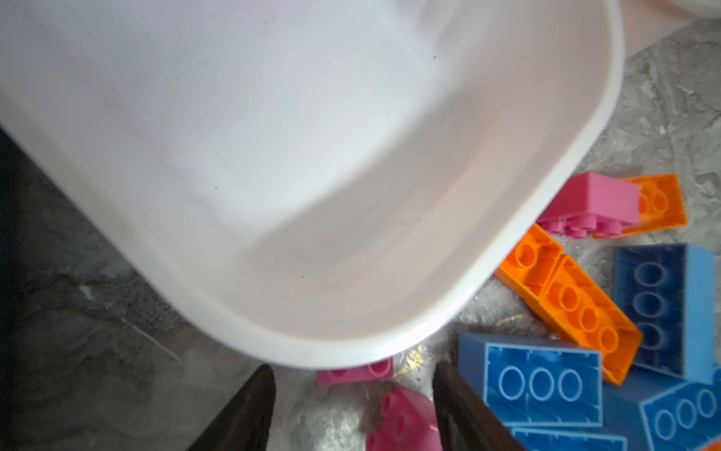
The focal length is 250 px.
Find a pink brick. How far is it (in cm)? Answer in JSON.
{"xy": [376, 371], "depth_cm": 10.0}
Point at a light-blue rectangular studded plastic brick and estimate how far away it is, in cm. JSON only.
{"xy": [534, 378], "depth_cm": 11.9}
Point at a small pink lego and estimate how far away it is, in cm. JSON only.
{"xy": [594, 204], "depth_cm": 12.0}
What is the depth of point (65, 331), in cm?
10.0
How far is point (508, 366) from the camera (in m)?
0.112
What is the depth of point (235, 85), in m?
0.119
